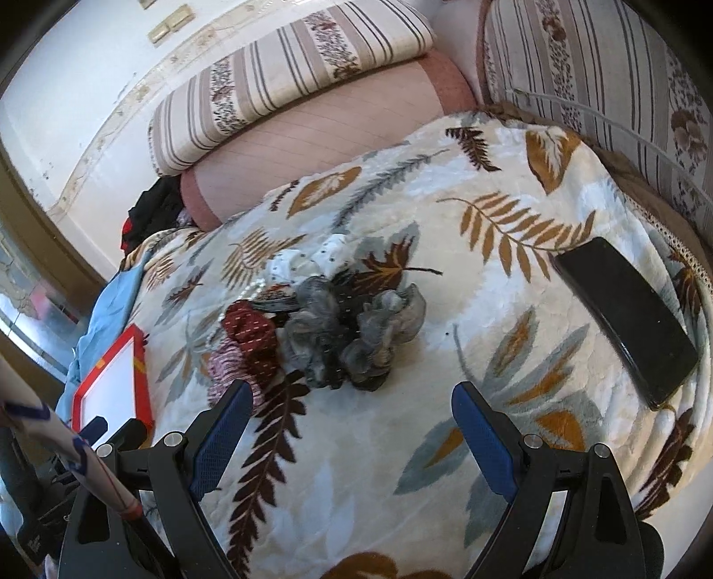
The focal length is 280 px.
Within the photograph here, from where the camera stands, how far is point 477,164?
1.082 ft

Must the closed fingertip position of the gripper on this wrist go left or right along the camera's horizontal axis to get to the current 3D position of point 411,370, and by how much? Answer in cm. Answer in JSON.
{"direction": "right", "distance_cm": 4.4}

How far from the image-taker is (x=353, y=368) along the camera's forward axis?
0.558 ft

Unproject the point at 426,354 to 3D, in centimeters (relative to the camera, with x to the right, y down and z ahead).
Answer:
(5.7, 3.6, 20.2)

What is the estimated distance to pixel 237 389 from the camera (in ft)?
0.336

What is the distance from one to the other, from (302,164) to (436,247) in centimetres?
44.7

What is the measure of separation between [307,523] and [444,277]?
0.235 m

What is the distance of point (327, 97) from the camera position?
472 millimetres

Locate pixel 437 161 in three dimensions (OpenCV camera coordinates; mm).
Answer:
(134, -229, 371)

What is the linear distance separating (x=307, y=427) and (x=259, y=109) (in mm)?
598

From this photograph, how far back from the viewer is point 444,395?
176mm

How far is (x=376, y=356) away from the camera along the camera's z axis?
0.172m

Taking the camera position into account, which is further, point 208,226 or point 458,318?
point 208,226

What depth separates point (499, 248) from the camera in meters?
0.233

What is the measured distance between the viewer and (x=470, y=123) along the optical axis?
0.416 metres

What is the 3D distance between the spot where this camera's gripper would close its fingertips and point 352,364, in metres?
0.041

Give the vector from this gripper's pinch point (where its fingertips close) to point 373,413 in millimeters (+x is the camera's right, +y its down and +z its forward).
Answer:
(15, 41, 61)

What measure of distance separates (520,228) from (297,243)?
0.953 ft

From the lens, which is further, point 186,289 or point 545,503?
point 186,289

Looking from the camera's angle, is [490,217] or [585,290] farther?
[490,217]

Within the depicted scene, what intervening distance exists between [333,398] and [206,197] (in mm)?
648

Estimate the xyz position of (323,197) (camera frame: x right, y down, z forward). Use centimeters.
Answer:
(-4.8, -18.8, 44.1)

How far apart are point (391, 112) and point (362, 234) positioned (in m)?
0.380

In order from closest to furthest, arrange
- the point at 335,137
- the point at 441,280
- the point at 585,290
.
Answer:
the point at 585,290 → the point at 441,280 → the point at 335,137

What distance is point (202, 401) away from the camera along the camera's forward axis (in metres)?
0.266

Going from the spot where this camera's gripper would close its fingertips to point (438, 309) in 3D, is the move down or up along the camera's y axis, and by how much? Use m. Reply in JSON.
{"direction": "up", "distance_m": 0.035}

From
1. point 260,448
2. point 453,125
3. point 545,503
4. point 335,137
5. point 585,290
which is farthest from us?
point 335,137
